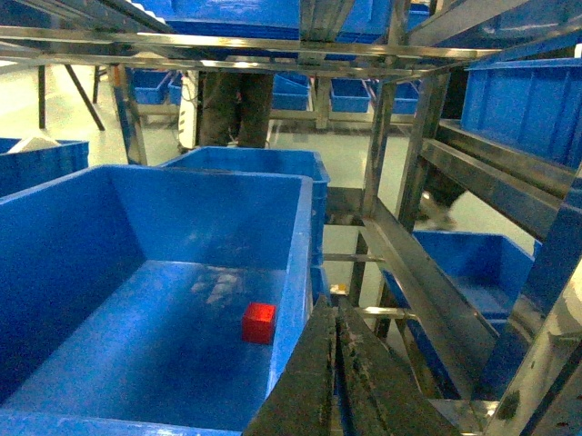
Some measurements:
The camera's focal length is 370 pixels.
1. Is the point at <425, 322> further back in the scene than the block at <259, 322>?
yes
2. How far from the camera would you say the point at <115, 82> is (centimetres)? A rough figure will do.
89
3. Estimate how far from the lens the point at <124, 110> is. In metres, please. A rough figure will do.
0.94
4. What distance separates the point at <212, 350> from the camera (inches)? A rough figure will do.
18
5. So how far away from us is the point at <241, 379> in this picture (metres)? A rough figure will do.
0.41
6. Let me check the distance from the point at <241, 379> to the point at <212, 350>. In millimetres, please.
62
